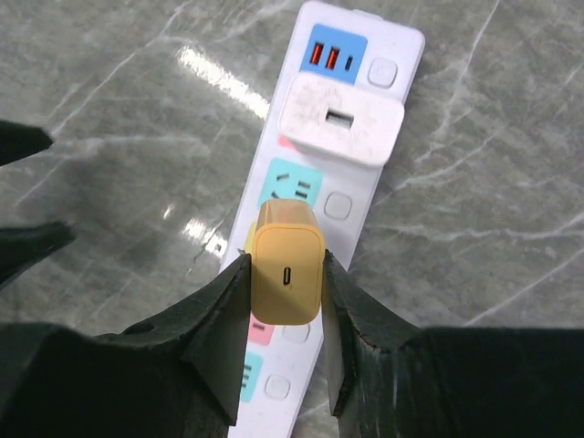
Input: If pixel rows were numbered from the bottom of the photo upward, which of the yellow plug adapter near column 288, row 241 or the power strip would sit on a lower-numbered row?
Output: The yellow plug adapter.
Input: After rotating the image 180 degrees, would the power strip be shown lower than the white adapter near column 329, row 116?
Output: Yes.
